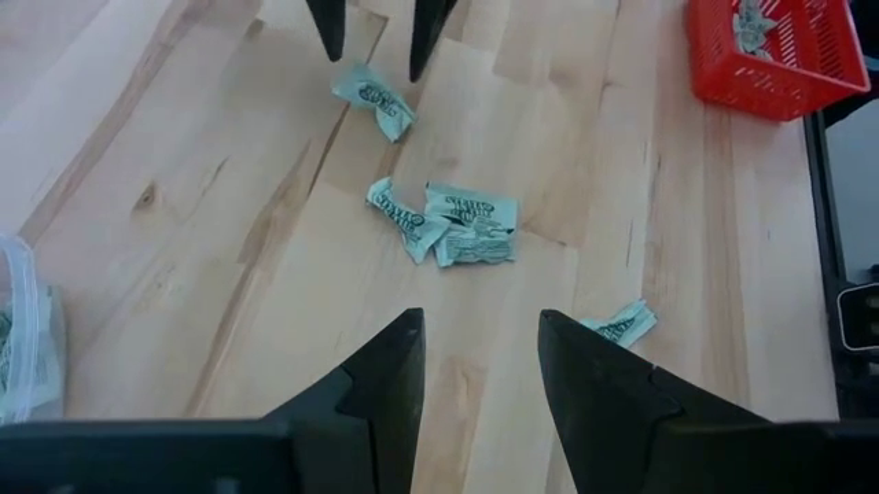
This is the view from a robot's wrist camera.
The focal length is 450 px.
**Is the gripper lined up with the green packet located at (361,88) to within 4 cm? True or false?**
False.

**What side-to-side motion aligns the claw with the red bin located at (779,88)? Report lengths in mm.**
248 mm right.

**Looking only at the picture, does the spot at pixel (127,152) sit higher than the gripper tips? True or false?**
True.

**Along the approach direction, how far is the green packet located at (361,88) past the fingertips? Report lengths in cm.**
22.9 cm.

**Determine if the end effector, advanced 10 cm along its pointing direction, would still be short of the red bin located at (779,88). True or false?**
True.

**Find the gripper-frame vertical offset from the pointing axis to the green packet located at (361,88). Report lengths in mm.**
56 mm up.

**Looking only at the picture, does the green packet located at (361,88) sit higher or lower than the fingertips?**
Higher.

